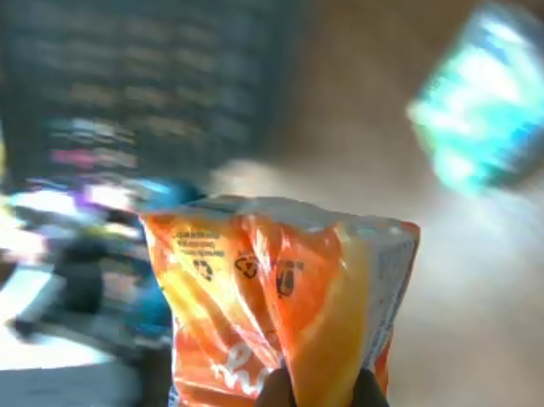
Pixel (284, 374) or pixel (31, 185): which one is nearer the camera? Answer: pixel (284, 374)
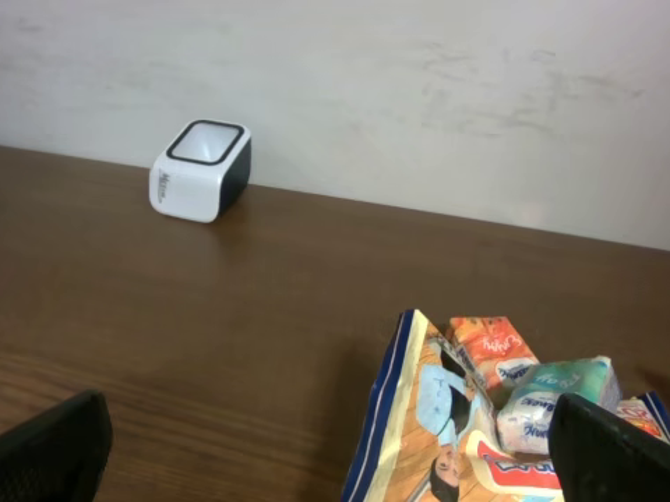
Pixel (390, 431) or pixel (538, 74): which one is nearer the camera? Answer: pixel (390, 431)
